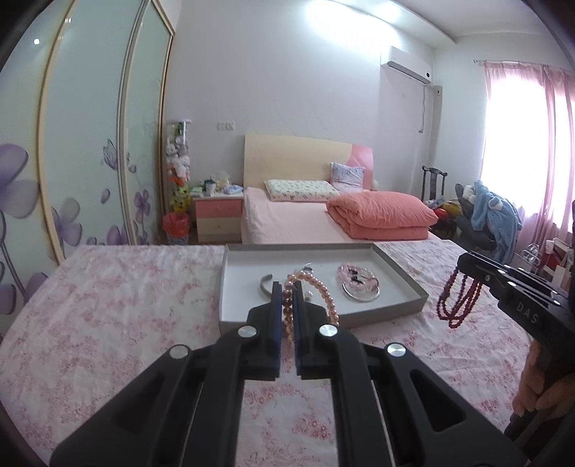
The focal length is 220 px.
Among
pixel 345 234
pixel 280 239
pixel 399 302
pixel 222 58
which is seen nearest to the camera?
pixel 399 302

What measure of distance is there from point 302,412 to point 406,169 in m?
3.210

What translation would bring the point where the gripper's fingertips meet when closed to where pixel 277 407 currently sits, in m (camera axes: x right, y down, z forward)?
(-0.009, 0.142, 0.044)

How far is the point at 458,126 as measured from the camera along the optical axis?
2027 mm

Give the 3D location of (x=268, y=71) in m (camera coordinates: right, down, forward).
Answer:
(-0.189, -1.699, 1.836)

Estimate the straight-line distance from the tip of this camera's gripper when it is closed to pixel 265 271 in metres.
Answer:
0.281

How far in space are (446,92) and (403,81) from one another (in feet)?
2.390

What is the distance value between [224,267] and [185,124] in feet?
6.447

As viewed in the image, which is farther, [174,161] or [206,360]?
[174,161]

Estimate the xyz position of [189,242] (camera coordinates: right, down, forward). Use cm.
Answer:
(-94.2, 7.5, 199.9)

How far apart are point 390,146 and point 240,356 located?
302.6cm

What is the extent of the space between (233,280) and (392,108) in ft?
9.667

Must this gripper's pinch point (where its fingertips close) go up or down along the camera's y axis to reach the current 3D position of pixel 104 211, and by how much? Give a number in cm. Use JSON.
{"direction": "up", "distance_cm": 17.3}

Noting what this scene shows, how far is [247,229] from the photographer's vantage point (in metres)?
1.582

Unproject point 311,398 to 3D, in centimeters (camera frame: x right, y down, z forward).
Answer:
(2.6, 17.4, 18.6)

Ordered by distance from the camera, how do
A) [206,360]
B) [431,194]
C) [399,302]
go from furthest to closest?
[431,194] → [399,302] → [206,360]

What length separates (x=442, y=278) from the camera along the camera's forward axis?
0.413 meters

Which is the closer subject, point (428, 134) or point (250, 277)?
point (250, 277)

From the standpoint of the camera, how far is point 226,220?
2010 mm

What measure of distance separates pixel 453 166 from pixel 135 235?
359.8cm

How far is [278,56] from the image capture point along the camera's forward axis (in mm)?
1781

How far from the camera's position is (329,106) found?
213.6 cm

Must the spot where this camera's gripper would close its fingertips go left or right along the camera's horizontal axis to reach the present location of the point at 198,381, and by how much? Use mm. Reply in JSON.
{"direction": "left", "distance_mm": 30}

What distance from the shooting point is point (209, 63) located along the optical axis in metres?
1.652

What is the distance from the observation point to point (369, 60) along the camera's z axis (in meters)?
1.951

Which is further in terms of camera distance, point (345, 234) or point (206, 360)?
point (345, 234)

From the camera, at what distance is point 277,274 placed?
40.1cm
